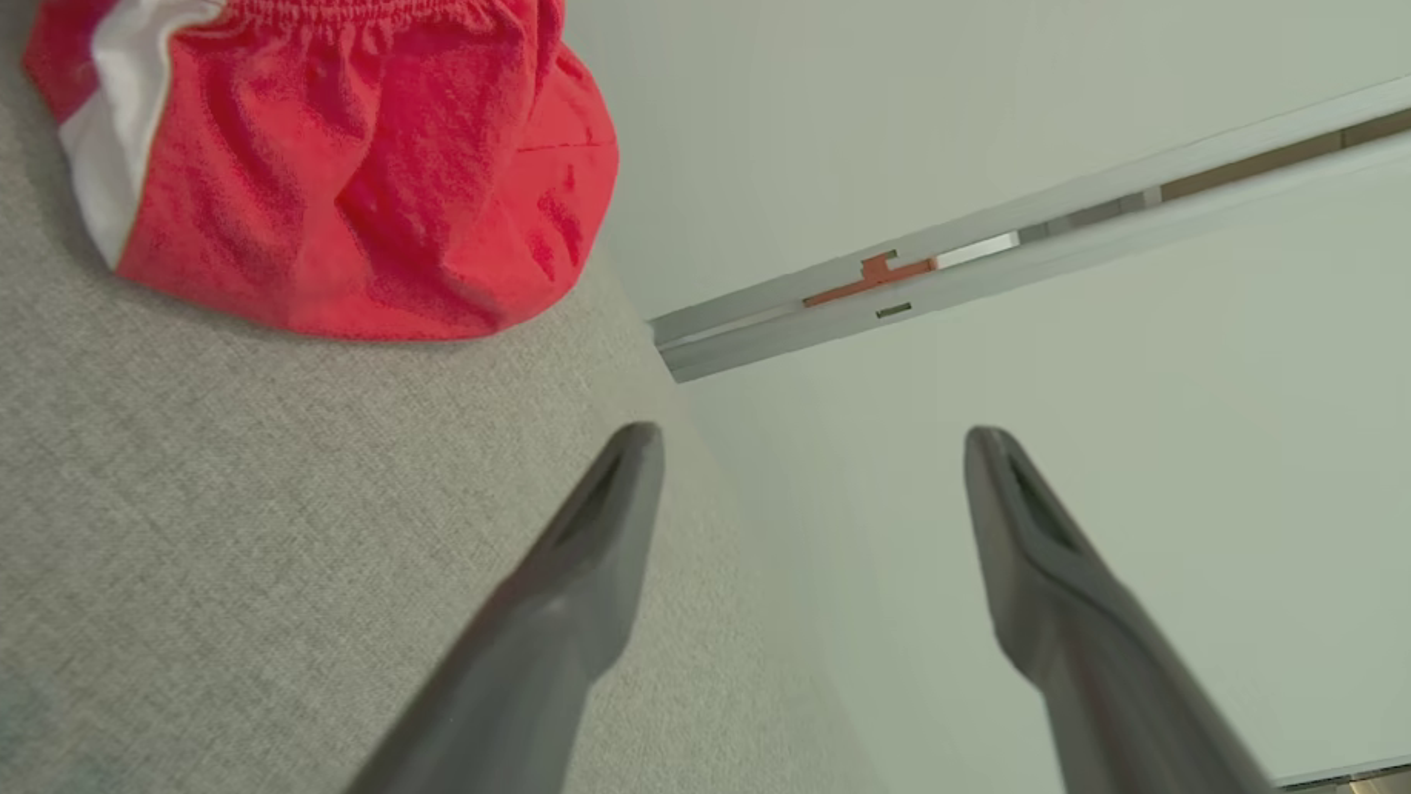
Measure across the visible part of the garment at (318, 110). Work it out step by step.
True size ≈ 16.9 cm
Opposite edges: (51, 110), (603, 110)
Size in the image = 603 - 51 = 552 px
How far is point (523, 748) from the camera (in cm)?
6.4
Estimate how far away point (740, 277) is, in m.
0.740
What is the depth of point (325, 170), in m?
0.167
